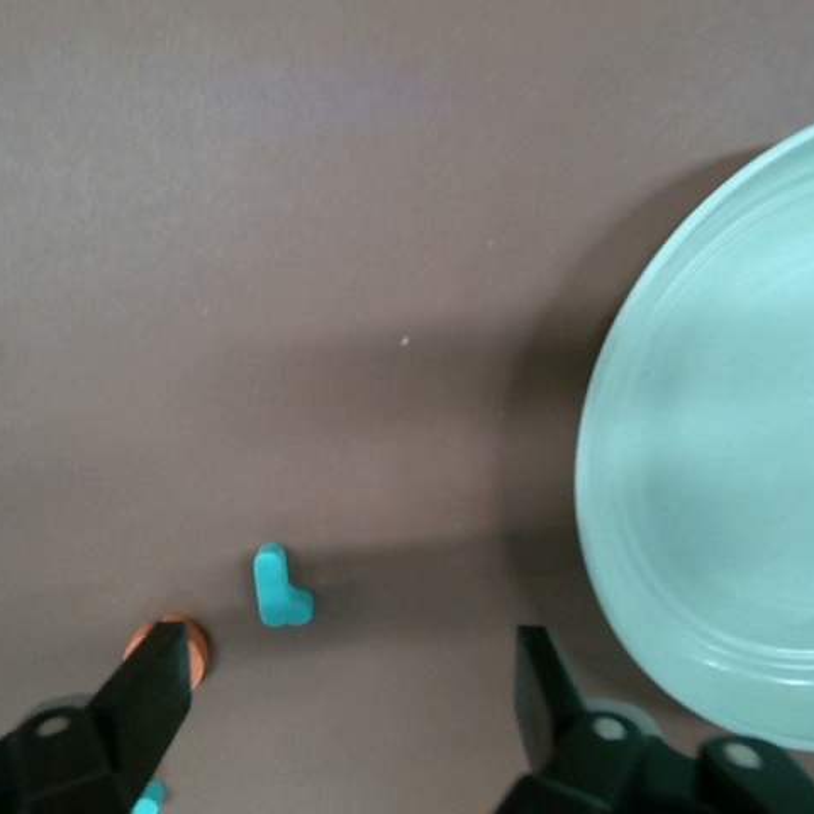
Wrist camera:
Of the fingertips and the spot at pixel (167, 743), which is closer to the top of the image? The fingertips
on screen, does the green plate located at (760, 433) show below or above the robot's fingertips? Above
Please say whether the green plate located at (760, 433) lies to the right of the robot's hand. Yes
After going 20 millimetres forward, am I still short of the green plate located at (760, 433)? Yes
